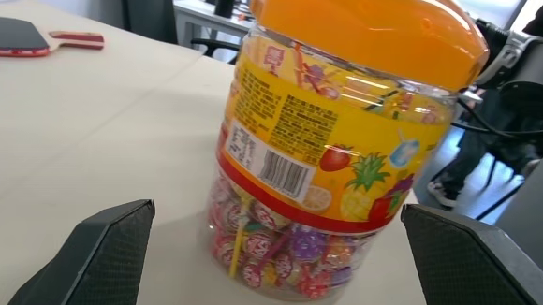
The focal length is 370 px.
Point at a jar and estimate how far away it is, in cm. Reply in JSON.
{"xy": [349, 134], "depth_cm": 16.9}
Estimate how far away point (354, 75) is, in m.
0.16
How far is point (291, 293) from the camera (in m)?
0.24
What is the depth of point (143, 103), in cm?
45.5
